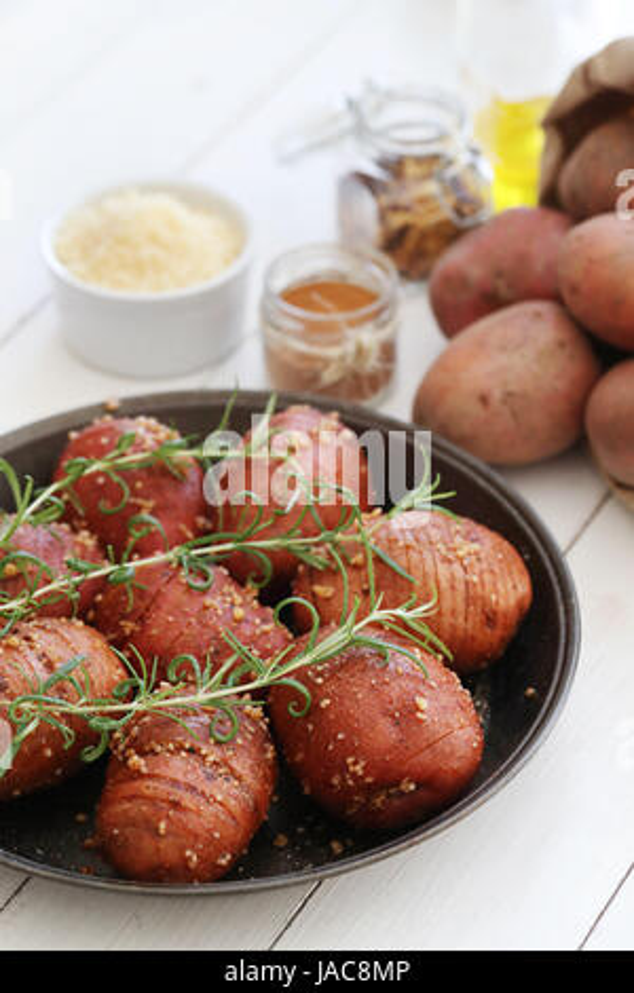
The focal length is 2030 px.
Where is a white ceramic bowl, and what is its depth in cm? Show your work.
Location: (155, 315)
Edge pixels: (64, 334), (248, 275)
Span in pixels = √((248 − 64)² + (334 − 275)²) = 193 px
Physical span ≈ 8.6 cm
Depth = focal length × physical span / span in pixels = 2030 × 8.6 / 193 = 90.5 cm
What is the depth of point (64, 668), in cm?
68.6
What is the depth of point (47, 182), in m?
1.022
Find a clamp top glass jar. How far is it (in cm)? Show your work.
Location: (411, 178)
Edge pixels: (408, 277), (413, 89)
Span in pixels = √((413 − 408)² + (277 − 89)²) = 188 px
Physical span ≈ 8.7 cm
Depth = focal length × physical span / span in pixels = 2030 × 8.7 / 188 = 93.9 cm
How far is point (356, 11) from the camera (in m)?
1.130
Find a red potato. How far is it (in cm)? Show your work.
Location: (436, 573)
Edge pixels: (301, 567), (531, 596)
Span in pixels = √((531 − 301)² + (596 − 567)²) = 232 px
Physical span ≈ 8.5 cm
Depth = focal length × physical span / span in pixels = 2030 × 8.5 / 232 = 74.4 cm
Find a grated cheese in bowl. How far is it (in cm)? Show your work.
Location: (146, 241)
Edge pixels: (56, 241), (241, 244)
Span in pixels = √((241 − 56)² + (244 − 241)²) = 185 px
Physical span ≈ 8.3 cm
Depth = focal length × physical span / span in pixels = 2030 × 8.3 / 185 = 91.1 cm
